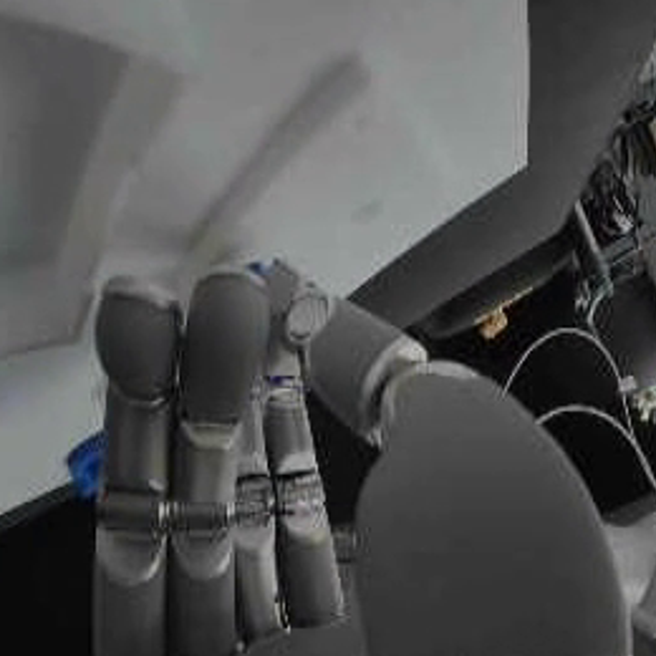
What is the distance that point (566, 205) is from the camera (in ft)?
1.15

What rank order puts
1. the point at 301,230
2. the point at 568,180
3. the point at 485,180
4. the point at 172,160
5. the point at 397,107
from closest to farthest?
the point at 172,160
the point at 397,107
the point at 301,230
the point at 485,180
the point at 568,180

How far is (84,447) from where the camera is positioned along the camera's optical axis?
189 millimetres

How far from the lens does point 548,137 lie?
0.563 ft

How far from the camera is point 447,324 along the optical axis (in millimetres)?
1327

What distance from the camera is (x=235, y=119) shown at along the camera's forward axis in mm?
77

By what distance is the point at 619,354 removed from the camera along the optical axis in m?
0.89

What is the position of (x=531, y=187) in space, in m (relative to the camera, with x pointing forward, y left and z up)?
(0.241, -0.160, 0.098)

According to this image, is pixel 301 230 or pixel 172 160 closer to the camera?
pixel 172 160

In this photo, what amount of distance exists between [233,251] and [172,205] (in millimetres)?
34

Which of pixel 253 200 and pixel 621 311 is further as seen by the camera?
pixel 621 311

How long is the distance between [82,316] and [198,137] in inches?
2.63

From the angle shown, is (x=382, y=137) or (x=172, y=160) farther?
(x=382, y=137)

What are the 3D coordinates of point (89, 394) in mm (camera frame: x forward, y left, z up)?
(147, 123, -21)

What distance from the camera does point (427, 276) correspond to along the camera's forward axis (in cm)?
35.9

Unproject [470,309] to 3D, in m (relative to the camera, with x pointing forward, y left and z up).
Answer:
(1.301, -0.573, 0.077)

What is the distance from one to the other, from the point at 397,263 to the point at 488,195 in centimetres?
8.1

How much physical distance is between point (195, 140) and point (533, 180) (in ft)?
0.81

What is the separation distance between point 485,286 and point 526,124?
1222 millimetres

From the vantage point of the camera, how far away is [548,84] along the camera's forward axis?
124mm

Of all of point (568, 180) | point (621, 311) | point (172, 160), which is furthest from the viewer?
point (621, 311)

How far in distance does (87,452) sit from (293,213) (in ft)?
0.63

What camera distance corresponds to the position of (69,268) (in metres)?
0.08
